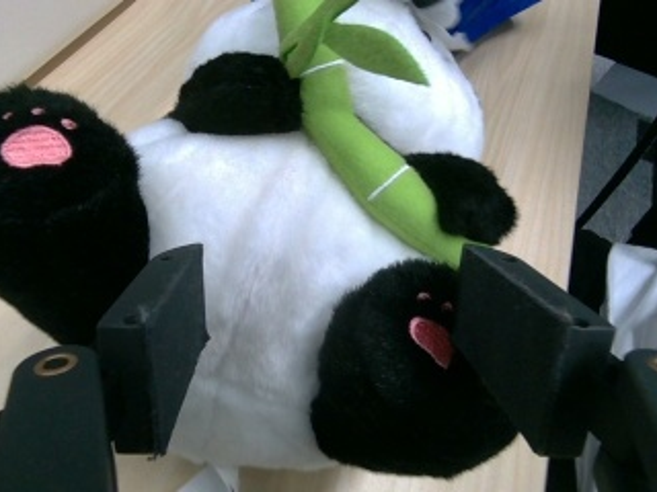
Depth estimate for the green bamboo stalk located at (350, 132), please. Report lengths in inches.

Roughly 5.4 inches.

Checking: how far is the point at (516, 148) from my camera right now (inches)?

Roughly 12.1 inches.

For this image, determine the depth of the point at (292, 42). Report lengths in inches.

Roughly 5.6 inches.

